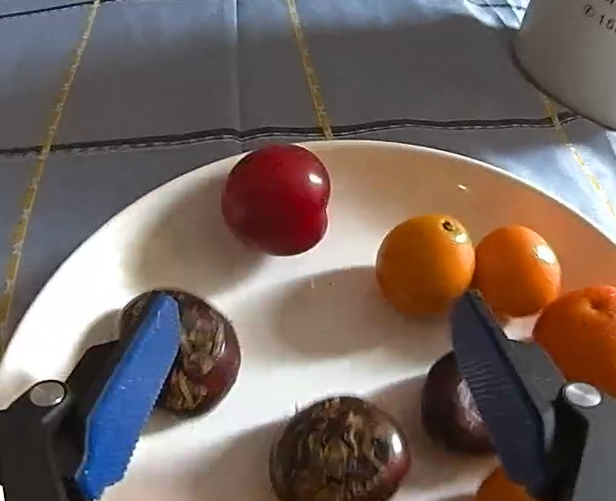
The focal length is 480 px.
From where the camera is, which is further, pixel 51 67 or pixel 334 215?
pixel 51 67

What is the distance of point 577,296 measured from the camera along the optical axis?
0.500 ft

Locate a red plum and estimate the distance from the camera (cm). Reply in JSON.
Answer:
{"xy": [277, 198], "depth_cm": 15.7}

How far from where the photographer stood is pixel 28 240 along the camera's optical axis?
19.4 centimetres

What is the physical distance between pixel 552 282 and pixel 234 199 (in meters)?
0.121

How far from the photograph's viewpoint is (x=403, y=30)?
32.0 cm

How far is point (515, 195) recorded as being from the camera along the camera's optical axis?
0.190 m

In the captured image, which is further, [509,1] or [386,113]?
[509,1]

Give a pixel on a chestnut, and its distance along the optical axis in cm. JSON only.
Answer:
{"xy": [197, 356], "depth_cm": 14.0}

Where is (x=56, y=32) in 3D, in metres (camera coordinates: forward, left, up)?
(0.290, 0.189, 0.154)

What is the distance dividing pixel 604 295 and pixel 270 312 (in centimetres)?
12.4

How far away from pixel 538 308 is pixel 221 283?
0.119 m

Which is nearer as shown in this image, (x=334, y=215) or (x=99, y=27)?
(x=334, y=215)

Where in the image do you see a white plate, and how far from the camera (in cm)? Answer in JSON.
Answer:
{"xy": [383, 166], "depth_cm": 19.7}

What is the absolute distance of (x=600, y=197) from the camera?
0.241 meters

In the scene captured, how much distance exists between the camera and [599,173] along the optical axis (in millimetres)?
252

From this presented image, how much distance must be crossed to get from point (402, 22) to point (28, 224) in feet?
0.954

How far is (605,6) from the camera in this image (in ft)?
0.740

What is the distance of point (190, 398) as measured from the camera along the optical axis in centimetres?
13.7

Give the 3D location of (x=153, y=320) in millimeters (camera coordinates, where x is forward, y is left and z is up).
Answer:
(105, 35, -17)
